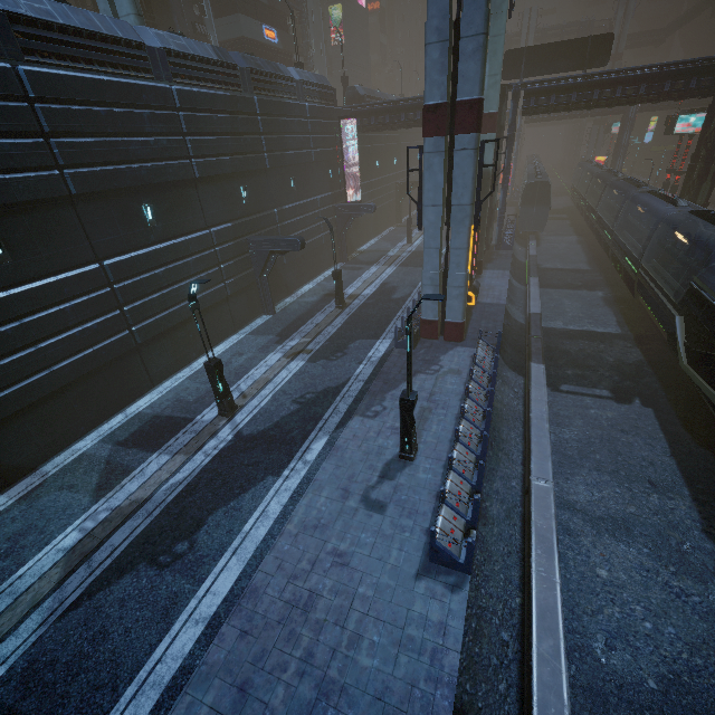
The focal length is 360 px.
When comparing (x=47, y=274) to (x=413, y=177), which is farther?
(x=413, y=177)

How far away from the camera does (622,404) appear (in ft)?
49.0

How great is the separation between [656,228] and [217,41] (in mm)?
38040

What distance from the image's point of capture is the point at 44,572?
31.0 ft

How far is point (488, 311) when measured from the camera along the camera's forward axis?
21.3 metres

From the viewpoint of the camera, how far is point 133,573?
921cm

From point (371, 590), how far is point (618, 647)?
5627mm

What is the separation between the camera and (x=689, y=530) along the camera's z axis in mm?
10172

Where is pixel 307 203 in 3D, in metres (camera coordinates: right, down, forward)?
(-3.71, -11.47, 26.69)

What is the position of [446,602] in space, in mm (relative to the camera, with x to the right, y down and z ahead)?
(2007, 5541, 8078)

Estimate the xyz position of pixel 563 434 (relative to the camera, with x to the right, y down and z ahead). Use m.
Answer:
(7.93, 2.95, 13.76)

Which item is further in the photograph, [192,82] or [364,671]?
[192,82]

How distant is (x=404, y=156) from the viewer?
47.6 meters

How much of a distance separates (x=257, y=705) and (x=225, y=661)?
110 cm

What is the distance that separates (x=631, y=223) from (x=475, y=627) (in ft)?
97.2

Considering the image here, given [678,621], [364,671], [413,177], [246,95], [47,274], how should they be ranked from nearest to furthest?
[364,671] → [678,621] → [47,274] → [246,95] → [413,177]

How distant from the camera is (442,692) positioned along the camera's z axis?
267 inches

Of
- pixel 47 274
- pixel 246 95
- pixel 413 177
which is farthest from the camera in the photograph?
pixel 413 177

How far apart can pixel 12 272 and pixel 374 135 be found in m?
34.7

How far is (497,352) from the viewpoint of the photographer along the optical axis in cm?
1688

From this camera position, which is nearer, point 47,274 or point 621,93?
point 47,274

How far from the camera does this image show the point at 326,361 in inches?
698

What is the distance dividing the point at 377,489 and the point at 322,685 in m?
4.73
